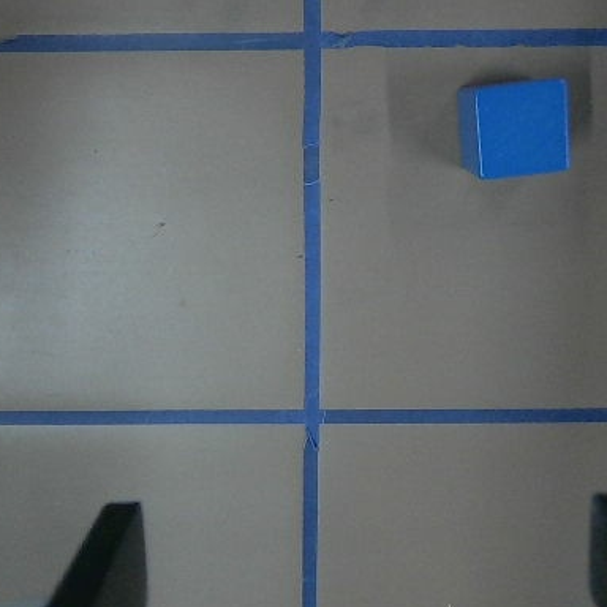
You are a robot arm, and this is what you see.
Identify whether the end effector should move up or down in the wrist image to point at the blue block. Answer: Up
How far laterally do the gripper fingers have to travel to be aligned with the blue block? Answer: 3.7 inches to the right
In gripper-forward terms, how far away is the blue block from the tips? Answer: 9.5 inches
